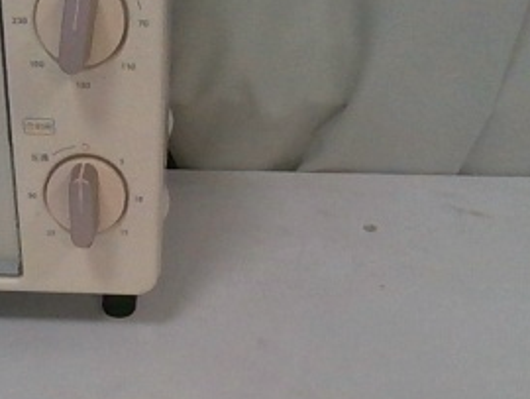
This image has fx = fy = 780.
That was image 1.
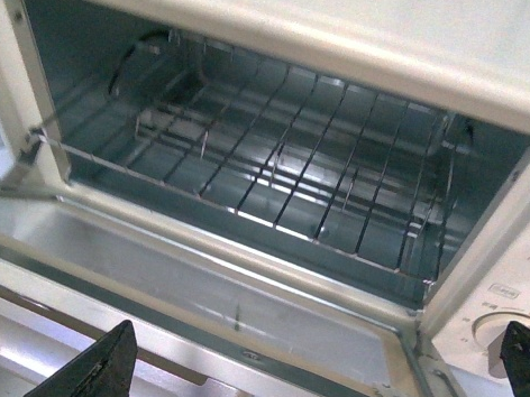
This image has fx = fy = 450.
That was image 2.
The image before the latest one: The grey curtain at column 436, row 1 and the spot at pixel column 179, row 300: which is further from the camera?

the grey curtain at column 436, row 1

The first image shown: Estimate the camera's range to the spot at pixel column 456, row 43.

~54.8 centimetres

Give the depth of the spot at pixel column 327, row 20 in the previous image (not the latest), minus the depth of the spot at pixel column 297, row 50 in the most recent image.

35.9 centimetres

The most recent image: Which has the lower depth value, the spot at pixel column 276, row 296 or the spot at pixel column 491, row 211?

the spot at pixel column 491, row 211

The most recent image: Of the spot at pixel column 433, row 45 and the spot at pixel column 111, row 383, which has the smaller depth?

the spot at pixel column 111, row 383

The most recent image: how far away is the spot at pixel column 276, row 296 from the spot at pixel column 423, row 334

~9.5 centimetres

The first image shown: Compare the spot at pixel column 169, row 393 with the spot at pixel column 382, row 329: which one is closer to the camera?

the spot at pixel column 169, row 393

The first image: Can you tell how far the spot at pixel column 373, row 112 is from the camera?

~57.0 centimetres

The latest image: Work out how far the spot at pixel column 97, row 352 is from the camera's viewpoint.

~8.4 centimetres

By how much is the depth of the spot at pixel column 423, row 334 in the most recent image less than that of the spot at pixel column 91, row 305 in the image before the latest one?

14.2 centimetres

